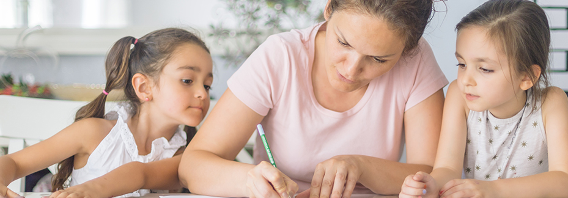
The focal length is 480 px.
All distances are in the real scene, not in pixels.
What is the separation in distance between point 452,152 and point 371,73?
10.4 inches

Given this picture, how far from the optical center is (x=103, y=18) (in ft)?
8.53

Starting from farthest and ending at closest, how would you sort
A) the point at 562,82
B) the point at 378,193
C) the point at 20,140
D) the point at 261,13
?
the point at 261,13
the point at 562,82
the point at 20,140
the point at 378,193

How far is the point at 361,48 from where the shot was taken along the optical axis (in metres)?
0.93

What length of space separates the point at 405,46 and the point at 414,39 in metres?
0.02

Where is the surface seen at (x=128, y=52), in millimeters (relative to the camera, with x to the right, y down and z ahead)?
(-463, -138, 1451)

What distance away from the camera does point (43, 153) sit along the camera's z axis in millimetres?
1220

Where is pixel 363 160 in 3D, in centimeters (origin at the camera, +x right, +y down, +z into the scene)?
(16, 12, 94)

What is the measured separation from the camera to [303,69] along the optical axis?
1.12 meters

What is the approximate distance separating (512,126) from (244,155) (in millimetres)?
843

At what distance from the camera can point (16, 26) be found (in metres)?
2.50

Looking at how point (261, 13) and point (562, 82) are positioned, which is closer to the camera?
point (562, 82)

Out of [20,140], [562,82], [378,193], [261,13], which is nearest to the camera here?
[378,193]

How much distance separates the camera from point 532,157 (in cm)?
112

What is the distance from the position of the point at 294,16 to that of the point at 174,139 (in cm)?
102

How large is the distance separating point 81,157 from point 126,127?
156 mm

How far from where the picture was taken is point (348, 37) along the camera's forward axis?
36.7 inches

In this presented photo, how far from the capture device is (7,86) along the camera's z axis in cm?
213

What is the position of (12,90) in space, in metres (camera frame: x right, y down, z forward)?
(-1.14, -0.04, 2.07)

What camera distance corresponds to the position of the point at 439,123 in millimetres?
1126

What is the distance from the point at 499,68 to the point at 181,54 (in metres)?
0.84

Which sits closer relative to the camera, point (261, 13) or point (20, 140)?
point (20, 140)

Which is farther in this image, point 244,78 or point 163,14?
point 163,14
